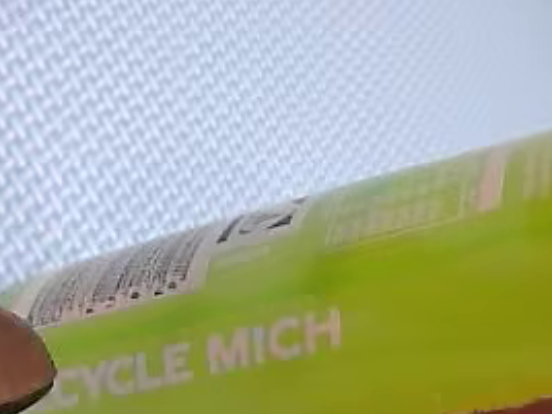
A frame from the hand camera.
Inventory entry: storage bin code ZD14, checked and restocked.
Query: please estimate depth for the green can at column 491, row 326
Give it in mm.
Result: 174 millimetres from the camera.
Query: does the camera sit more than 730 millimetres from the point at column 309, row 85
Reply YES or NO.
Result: NO
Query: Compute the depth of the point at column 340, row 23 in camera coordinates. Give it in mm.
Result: Estimated at 402 millimetres.
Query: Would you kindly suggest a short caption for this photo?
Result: Close-up of a printed green package
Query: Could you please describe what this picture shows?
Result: It is a blurry close-up of a green, rounded package with a barcode and pale lettering, in front of a pale bluish woven surface, with a dark rounded tip at the lower left edge.
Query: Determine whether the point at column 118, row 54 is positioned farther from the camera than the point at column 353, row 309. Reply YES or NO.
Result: YES
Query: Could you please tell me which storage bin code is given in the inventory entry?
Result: The storage bin code is ZD14.
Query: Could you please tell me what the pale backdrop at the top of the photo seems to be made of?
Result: It seems to be a woven material, perhaps fabric or mesh.
